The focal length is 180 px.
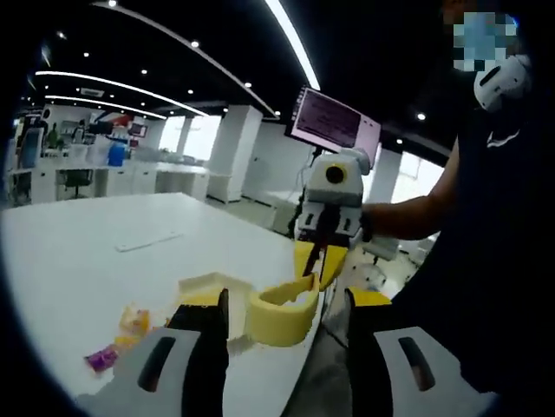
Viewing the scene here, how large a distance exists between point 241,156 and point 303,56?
10.360 feet

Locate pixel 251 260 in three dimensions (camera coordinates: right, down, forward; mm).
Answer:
(-121, 178, 641)

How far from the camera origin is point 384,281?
7.685 ft

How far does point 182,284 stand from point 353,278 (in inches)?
95.33

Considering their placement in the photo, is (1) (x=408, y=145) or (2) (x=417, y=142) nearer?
(2) (x=417, y=142)

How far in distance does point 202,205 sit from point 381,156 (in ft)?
14.91

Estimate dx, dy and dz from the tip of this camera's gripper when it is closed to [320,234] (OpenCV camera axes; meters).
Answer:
(0.043, -0.024, 0.082)

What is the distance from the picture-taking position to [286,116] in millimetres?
4714

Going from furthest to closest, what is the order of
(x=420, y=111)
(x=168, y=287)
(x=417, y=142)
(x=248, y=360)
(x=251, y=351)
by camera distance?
(x=417, y=142) > (x=420, y=111) > (x=168, y=287) > (x=251, y=351) > (x=248, y=360)

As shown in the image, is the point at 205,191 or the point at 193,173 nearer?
the point at 193,173

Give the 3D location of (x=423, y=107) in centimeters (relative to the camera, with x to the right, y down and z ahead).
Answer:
(239.4, -178.9, 210.9)

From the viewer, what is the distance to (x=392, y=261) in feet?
11.03

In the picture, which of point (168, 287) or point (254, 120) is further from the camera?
point (254, 120)

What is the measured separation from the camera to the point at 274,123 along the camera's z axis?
16.344 feet

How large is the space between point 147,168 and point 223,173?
239.7 centimetres

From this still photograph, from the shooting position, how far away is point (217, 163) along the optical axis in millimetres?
4403

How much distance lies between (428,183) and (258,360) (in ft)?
17.61

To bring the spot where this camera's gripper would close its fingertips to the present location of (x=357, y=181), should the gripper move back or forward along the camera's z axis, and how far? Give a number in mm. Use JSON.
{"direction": "forward", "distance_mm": 95}

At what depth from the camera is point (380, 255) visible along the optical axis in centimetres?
230.5

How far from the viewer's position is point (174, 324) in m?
0.06

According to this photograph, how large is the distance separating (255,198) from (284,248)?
180.00 inches

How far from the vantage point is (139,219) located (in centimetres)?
61.5

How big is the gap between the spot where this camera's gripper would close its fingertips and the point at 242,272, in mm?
464

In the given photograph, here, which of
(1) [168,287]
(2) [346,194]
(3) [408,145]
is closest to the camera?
(2) [346,194]

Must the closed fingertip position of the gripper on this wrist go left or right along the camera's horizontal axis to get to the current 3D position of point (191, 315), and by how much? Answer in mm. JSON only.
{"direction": "left", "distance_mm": 42}

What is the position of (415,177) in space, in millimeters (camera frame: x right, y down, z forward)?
(3462, -879, 3916)

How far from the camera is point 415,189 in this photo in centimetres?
394.4
